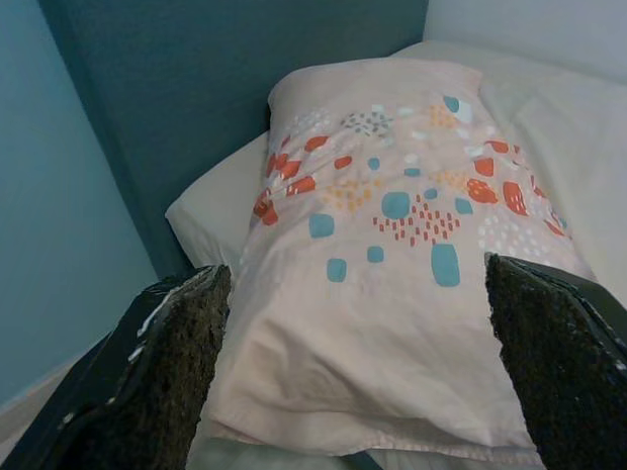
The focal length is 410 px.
sensor-to-pixel (x=526, y=365) distance - 86 mm
nearer item, pixel (x=409, y=426) vs pixel (x=288, y=191) - pixel (x=409, y=426)
far object pixel (x=154, y=159) vs pixel (x=516, y=365) - pixel (x=154, y=159)
lens-to-pixel (x=411, y=136) distance - 451 mm
